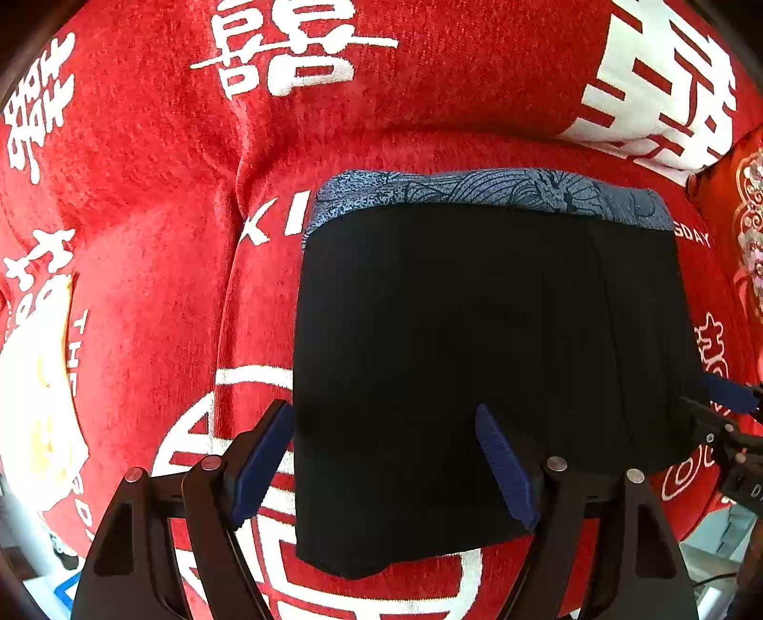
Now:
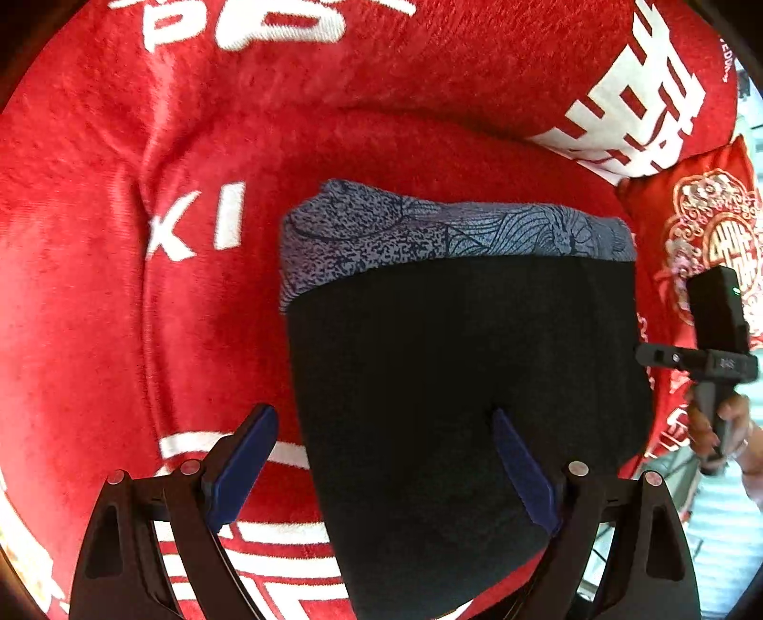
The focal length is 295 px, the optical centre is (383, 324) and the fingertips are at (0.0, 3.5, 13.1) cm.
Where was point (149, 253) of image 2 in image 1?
[239, 241]
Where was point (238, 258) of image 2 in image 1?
[300, 241]
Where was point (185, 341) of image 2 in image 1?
[254, 299]
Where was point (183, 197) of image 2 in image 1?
[266, 203]
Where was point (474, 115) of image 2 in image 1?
[496, 121]
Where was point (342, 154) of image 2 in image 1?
[386, 166]
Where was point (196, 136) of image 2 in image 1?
[276, 160]
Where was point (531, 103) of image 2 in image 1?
[539, 97]
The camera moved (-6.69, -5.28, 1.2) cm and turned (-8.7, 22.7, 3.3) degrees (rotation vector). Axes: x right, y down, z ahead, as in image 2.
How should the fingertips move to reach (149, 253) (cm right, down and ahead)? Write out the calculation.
Match in image 1: (239, 241)
Lens distortion: too large to triangulate
Depth ≈ 15.5 cm
Right of the camera ≈ -16.6 cm
Down from the camera ≈ -5.0 cm
From the fingertips = (right, down, depth) − fingertips = (-16.6, -5.0, 15.5) − (0.0, 3.5, 13.1) = (-16.6, -8.5, 2.4) cm
If I closed now, would that point be between the fingertips? no
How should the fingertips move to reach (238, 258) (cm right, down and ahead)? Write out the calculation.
Match in image 1: (300, 241)
Lens distortion: large, but it has little effect on this depth
Without the rotation = (300, 241) rotated by (8.7, -22.7, -3.3) degrees = (129, 173)
Disparity in x = 129 − 238 = -109 px
Pixels from centre = 129 − 383 = -254 px
Depth = (focal length × move right − pixels from centre × move ahead) / disparity = (295 × (-6.69) − (-254) × 1.2) / (-109) = (-1973.55 − (-304.8)) / (-109) = -1668.75 / (-109) = 15.3 cm
Right of the camera ≈ -8.4 cm
Down from the camera ≈ -3.8 cm
From the fingertips = (right, down, depth) − fingertips = (-8.4, -3.8, 15.3) − (0.0, 3.5, 13.1) = (-8.4, -7.3, 2.2) cm
If I closed now, would that point be between the fingertips? no
